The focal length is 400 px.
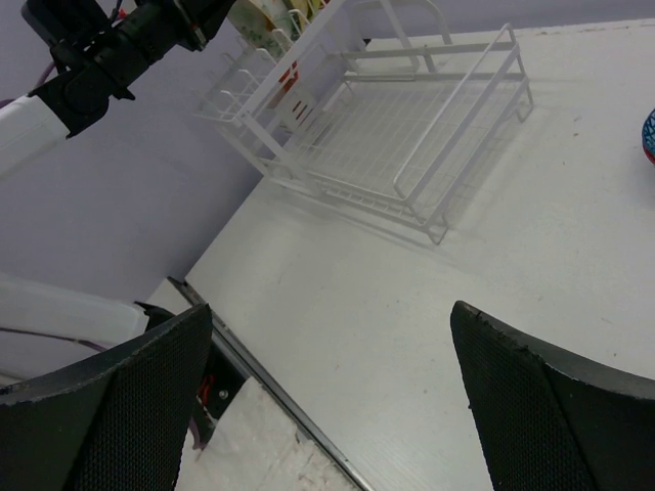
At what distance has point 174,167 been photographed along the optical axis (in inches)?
31.80

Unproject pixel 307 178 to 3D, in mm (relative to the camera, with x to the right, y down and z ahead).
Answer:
(-42, -110, 605)

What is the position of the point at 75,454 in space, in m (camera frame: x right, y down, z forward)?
(-0.045, 0.035, 0.069)

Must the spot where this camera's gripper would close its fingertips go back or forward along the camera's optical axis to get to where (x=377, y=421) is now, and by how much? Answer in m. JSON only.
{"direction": "forward", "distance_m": 0.309}

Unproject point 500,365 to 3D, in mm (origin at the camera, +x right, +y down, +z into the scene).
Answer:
(43, 29, 104)

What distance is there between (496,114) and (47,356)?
0.93 m

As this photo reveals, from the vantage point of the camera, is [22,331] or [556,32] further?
[556,32]

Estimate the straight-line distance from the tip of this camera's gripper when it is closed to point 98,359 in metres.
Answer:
0.08

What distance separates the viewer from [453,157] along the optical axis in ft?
1.98

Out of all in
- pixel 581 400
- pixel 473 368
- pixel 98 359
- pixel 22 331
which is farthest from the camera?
pixel 22 331

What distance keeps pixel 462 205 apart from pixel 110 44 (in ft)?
1.56

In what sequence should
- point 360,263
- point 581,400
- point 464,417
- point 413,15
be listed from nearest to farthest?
point 581,400, point 464,417, point 360,263, point 413,15

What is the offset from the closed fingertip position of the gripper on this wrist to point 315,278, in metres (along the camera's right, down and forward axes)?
(-0.030, 0.024, 0.485)

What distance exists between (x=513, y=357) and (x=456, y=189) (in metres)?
0.50

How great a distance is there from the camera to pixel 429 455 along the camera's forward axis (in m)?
0.41

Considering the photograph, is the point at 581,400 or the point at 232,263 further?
the point at 232,263

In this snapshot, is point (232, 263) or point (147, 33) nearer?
point (147, 33)

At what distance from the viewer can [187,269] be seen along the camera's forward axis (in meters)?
0.90

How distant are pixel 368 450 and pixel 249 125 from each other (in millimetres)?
418

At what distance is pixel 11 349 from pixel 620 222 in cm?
99.1

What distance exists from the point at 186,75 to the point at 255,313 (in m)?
0.47

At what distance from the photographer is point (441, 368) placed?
1.476 feet

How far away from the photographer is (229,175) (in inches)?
34.86

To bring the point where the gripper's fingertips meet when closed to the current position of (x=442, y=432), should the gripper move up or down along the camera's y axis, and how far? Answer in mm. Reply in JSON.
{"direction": "down", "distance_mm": 169}

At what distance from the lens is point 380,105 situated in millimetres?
775

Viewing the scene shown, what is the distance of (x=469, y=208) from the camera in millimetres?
541

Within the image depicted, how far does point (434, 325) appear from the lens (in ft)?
1.58
